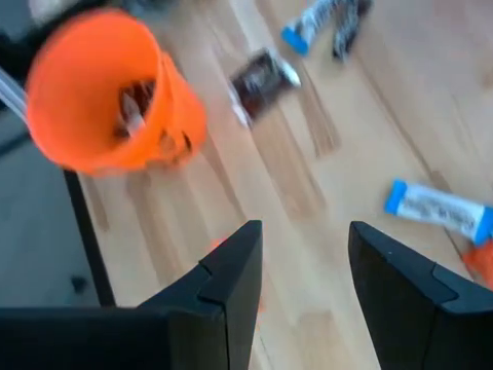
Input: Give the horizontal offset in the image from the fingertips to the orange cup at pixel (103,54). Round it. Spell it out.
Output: Twenty centimetres to the left.
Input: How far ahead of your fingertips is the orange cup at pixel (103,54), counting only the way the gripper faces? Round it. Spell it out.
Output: Twenty-seven centimetres.
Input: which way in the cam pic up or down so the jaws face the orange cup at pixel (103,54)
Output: Up.
